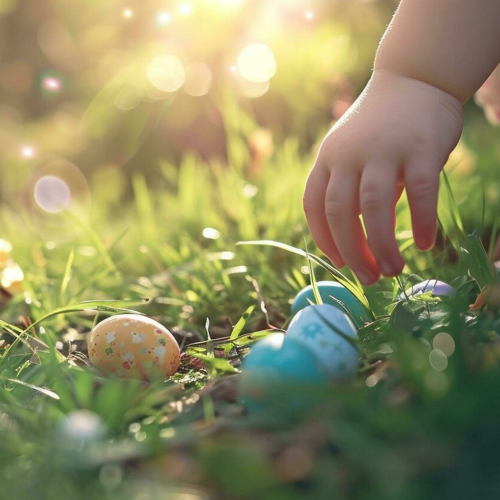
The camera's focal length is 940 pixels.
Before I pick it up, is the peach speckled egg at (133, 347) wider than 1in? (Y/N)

Y.

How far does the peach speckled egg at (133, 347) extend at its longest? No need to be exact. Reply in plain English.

The span of the peach speckled egg at (133, 347) along its longest direction is 2in.

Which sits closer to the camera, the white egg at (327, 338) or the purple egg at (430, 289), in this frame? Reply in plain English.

Looking at the white egg at (327, 338) and the purple egg at (430, 289), what sits nearer the lens is the white egg.

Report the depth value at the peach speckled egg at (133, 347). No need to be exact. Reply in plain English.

The depth at the peach speckled egg at (133, 347) is 22in.

